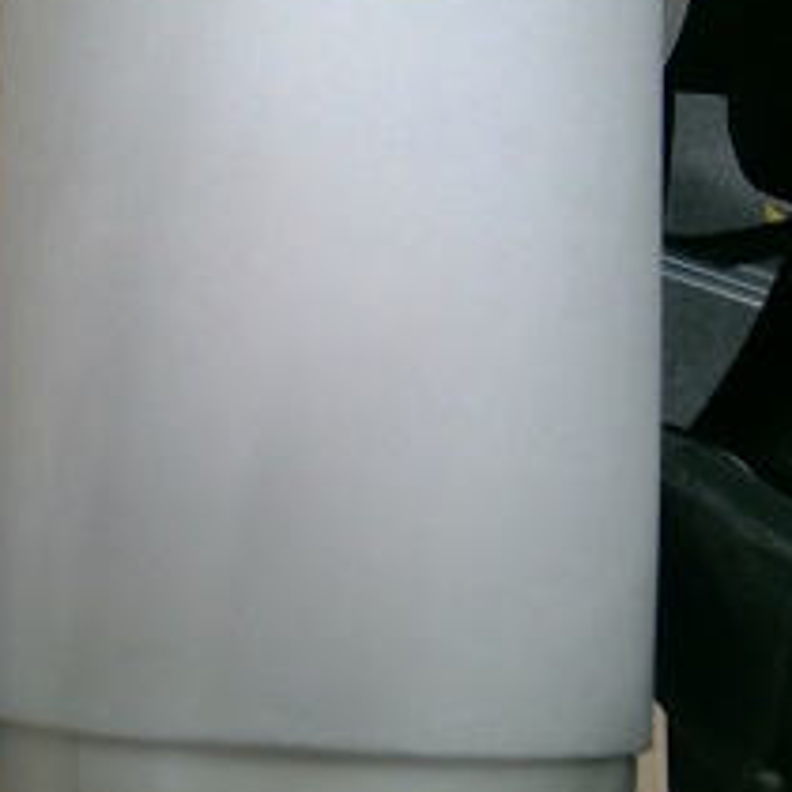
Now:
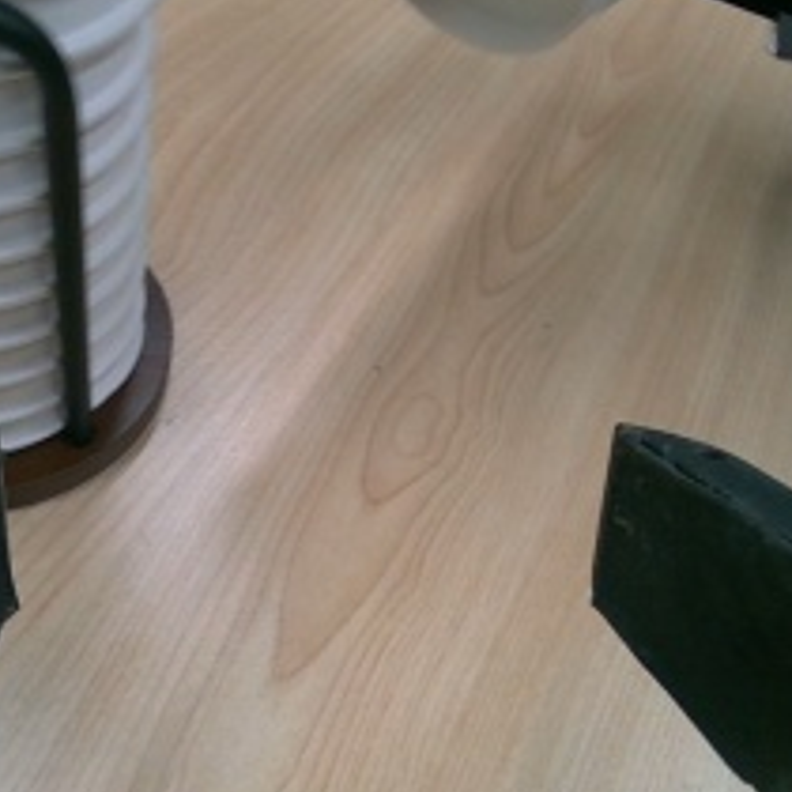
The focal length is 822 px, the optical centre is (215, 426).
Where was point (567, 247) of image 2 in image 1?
hidden
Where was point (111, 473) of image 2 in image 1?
out of view
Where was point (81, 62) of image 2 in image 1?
out of view
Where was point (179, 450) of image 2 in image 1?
out of view
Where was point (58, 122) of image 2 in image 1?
out of view
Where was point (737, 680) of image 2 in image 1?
on the gripper
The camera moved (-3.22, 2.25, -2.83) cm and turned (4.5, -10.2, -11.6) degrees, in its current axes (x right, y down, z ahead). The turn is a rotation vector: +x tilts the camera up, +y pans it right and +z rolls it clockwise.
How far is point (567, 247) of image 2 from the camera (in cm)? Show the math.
Same point in image 1: hidden, so can't triangulate
Depth ≈ 29.8 cm
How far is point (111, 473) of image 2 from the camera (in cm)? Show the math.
Same point in image 1: out of view, so can't triangulate
Depth ≈ 21.9 cm
